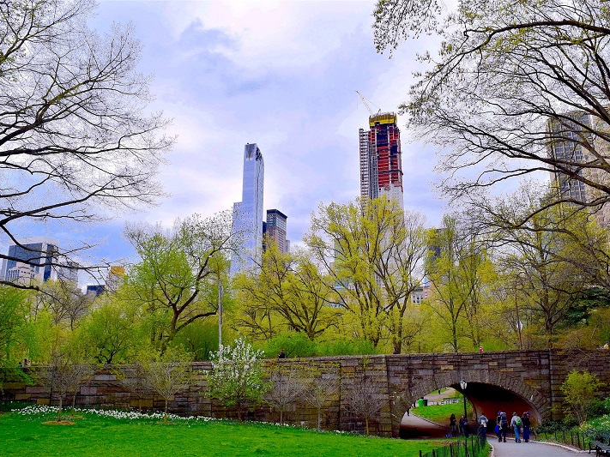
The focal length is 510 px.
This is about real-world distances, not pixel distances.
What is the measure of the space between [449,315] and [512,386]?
947 cm

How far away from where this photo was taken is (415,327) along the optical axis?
108 feet

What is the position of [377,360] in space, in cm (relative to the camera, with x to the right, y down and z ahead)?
(319, 578, 2243)

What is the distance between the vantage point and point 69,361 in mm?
18597

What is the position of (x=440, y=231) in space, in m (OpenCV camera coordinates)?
(8.45, 0.22, 31.98)

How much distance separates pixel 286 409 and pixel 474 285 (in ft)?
49.1

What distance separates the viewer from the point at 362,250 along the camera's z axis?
30168mm

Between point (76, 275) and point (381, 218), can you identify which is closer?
point (76, 275)

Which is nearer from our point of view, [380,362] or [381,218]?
[380,362]

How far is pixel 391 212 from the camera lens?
100ft

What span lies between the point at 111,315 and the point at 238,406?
27.7 feet

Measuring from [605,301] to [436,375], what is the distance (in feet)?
34.9

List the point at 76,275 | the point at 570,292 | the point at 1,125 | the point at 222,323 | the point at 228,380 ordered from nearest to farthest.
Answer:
the point at 1,125
the point at 76,275
the point at 570,292
the point at 228,380
the point at 222,323

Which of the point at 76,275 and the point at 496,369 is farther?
the point at 496,369

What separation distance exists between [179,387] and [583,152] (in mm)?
19207

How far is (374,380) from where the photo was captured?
22.2 meters

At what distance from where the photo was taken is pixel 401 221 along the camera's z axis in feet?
101

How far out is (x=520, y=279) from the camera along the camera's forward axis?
66.9ft

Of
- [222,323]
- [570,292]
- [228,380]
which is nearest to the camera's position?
[570,292]

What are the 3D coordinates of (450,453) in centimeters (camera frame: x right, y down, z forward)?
(281, 433, 987)

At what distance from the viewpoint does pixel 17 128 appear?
30.8ft

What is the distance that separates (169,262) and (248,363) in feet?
25.7

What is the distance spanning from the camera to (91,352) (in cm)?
2302
